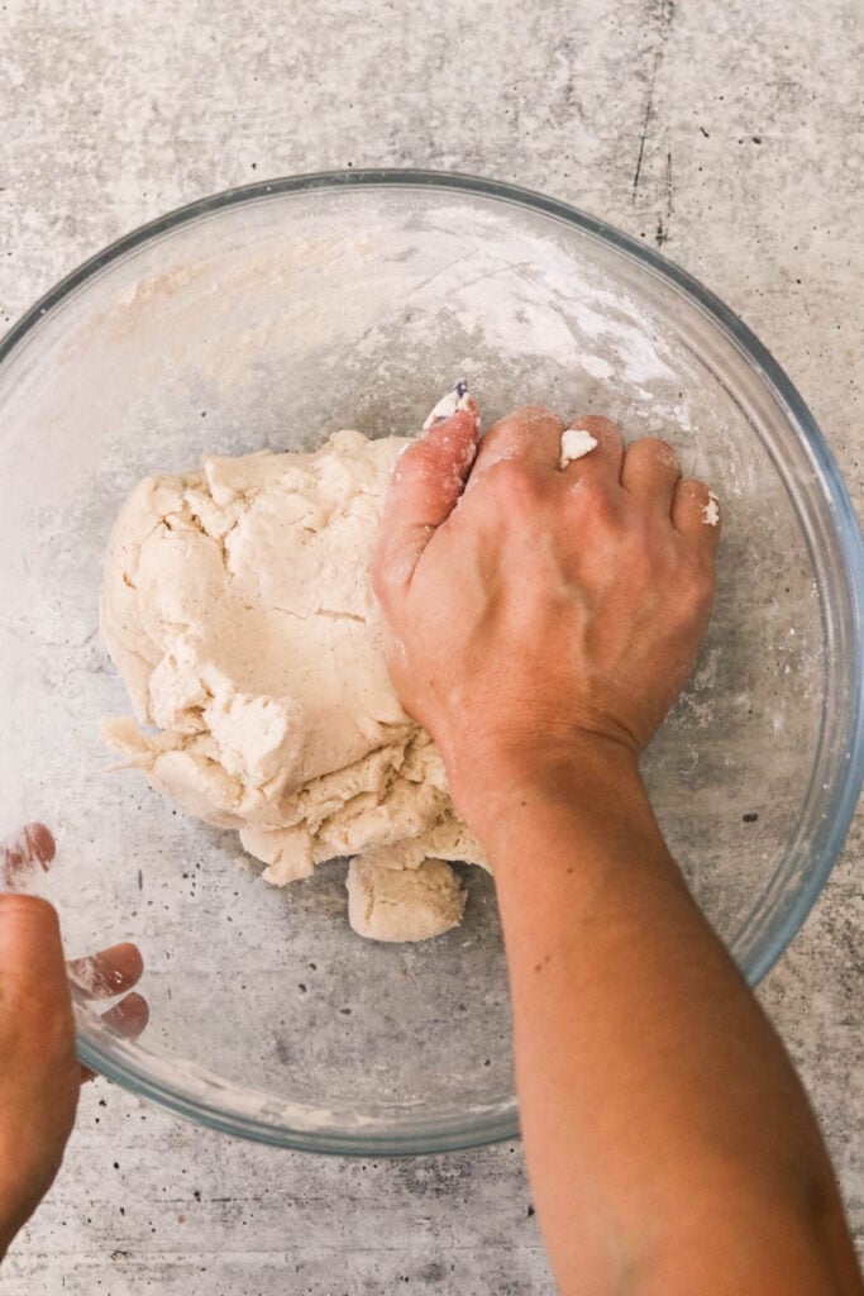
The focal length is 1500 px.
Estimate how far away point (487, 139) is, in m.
0.53
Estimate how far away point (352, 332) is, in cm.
49.9
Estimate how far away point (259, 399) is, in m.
0.50
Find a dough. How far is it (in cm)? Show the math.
Location: (280, 677)
Endpoints: (195, 475), (392, 937)
Size in pixels = √((392 − 195)² + (937 − 475)²) = 502 px
True size ≈ 15.5 cm
Distance from the camera = focal length × true size ÷ size in pixels = 1500 × 15.5 ÷ 502 = 46.3 cm
